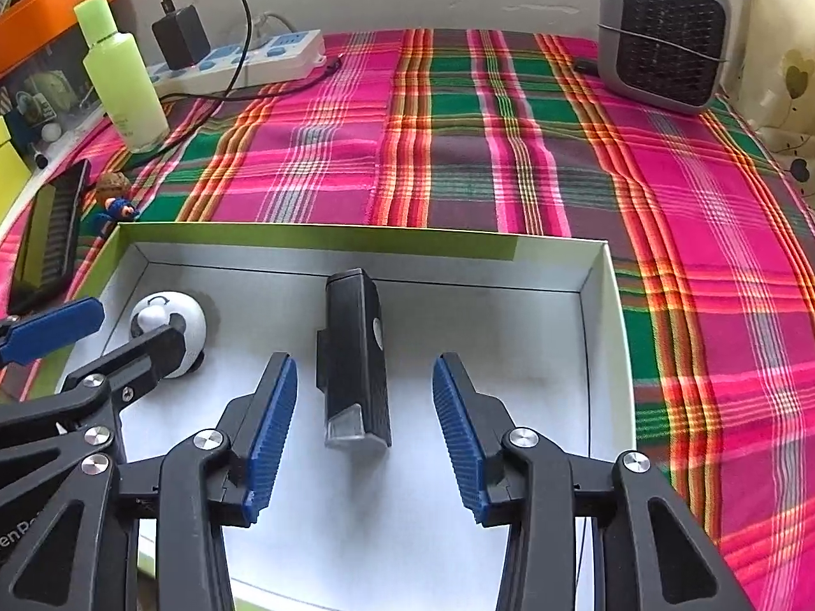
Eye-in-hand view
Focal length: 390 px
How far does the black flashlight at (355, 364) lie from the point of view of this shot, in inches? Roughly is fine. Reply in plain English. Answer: The range from the camera to the black flashlight at (355, 364) is 5 in.
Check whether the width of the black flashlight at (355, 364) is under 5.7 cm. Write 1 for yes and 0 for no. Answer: 1
